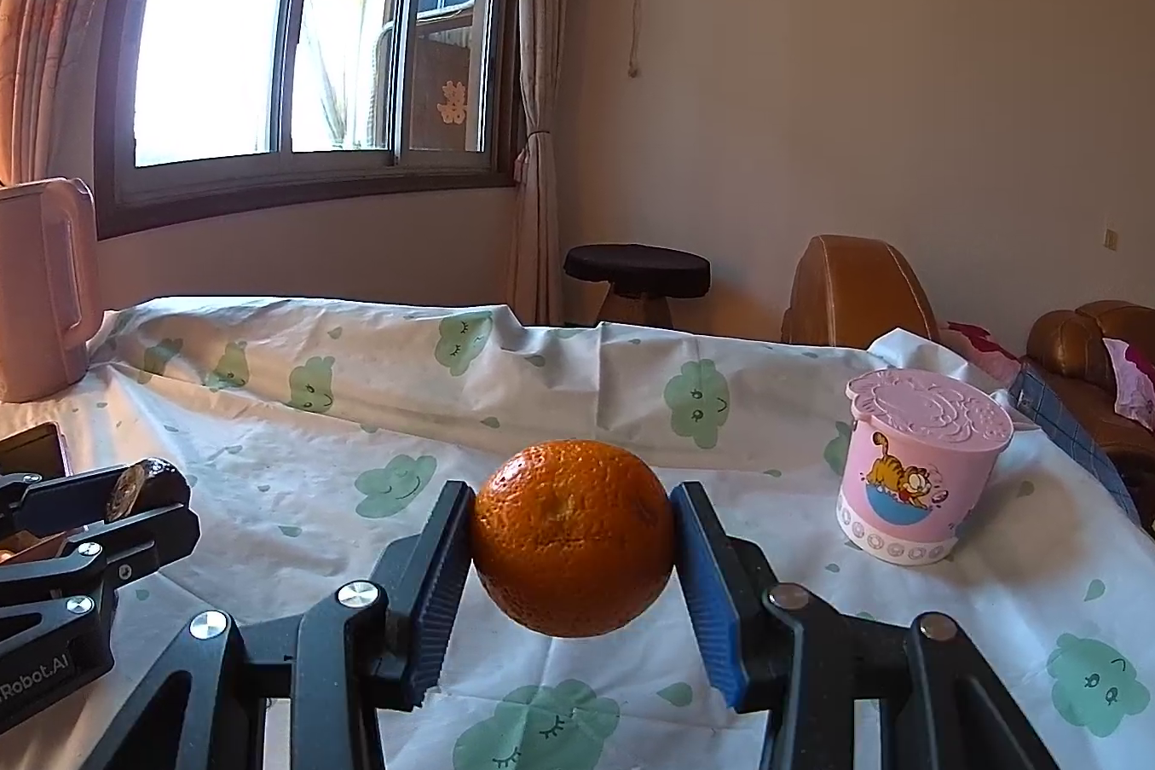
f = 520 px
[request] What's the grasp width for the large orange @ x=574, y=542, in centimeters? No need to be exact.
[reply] 4 centimeters
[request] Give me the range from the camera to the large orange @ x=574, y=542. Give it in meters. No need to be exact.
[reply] 0.10 meters
